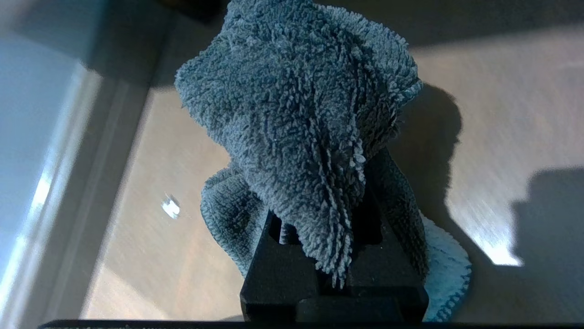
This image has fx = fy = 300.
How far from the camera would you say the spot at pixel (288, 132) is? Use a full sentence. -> The spot at pixel (288, 132) is at a depth of 8.6 cm.
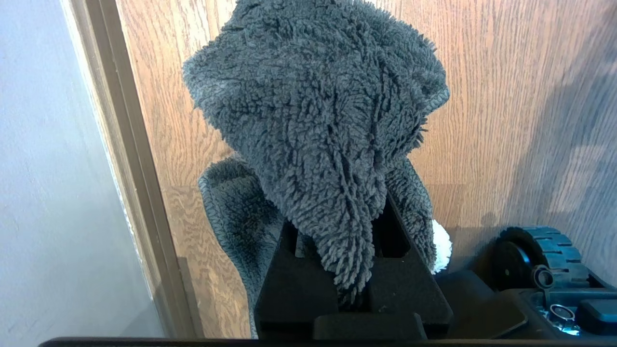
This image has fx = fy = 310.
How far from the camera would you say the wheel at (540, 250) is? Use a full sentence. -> The wheel at (540, 250) is at a depth of 44.0 cm.
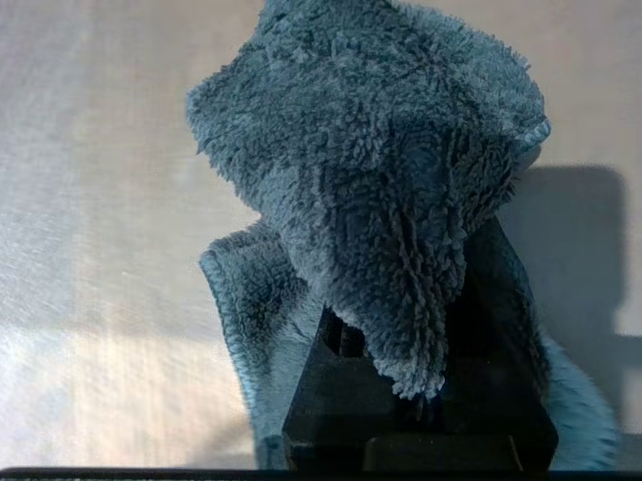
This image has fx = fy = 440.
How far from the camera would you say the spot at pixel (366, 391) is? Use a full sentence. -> The spot at pixel (366, 391) is at a depth of 7.9 cm.
